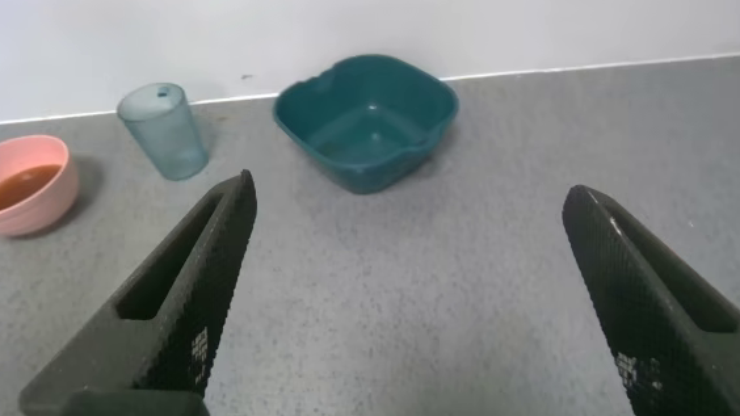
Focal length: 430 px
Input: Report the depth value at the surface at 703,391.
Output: 6.9cm
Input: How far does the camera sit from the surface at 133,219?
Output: 55.8cm
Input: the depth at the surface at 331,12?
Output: 63.3cm
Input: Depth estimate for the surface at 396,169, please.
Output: 51.7cm
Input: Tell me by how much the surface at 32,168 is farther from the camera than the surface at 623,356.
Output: 48.6cm
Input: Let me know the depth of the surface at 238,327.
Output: 44.5cm
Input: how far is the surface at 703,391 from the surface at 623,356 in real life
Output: 2.4cm
